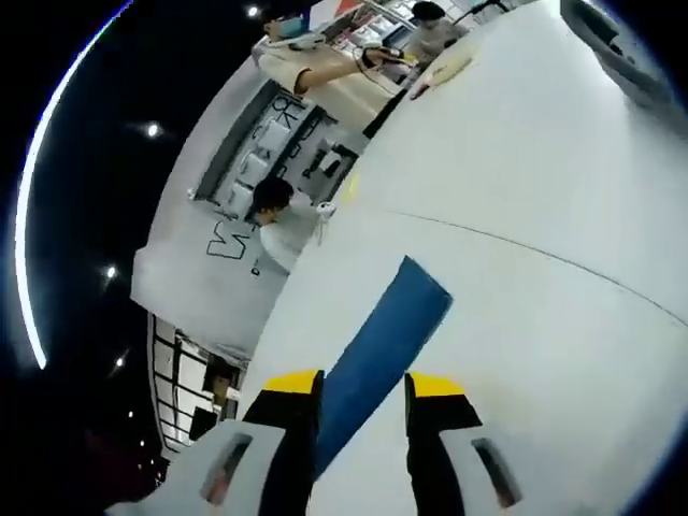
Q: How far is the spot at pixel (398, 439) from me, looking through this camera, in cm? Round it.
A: About 15cm
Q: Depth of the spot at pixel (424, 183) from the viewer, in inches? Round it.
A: About 16in
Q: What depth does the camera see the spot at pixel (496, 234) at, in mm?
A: About 193mm
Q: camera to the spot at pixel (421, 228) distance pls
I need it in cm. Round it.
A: About 32cm
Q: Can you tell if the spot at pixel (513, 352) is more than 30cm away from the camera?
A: No
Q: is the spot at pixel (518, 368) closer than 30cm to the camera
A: Yes
